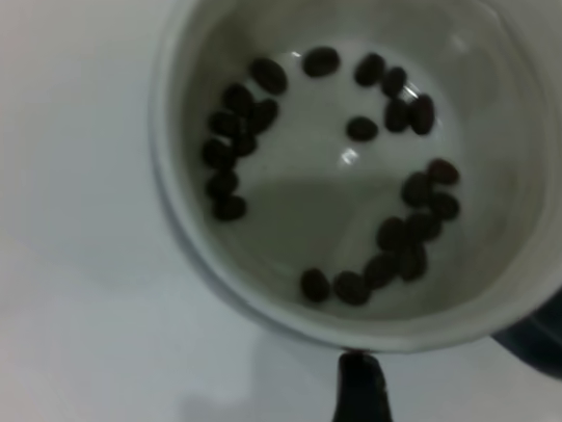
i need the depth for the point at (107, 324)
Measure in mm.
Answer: 198 mm
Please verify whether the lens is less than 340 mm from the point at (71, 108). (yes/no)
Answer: Yes
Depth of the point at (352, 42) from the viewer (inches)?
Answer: 7.9 in
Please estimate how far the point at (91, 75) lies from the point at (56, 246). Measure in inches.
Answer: 2.2 in
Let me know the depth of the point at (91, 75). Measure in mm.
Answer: 200 mm
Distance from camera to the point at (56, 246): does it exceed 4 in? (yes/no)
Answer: Yes
